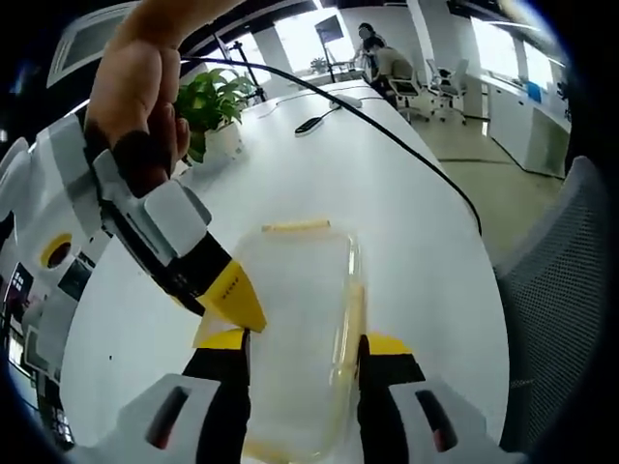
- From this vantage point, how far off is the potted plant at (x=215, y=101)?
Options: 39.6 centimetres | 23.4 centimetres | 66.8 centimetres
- 39.6 centimetres
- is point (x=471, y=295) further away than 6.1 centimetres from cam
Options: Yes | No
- Yes
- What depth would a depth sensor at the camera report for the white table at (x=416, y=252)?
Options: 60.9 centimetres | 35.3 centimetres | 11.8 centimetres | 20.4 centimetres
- 20.4 centimetres
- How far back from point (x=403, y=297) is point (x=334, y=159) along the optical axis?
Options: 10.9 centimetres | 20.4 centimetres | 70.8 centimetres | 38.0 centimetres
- 20.4 centimetres
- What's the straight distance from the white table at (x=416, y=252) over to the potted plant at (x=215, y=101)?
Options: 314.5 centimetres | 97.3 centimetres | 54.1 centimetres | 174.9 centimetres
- 54.1 centimetres
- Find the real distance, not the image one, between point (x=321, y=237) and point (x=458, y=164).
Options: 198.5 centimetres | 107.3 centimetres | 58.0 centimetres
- 198.5 centimetres
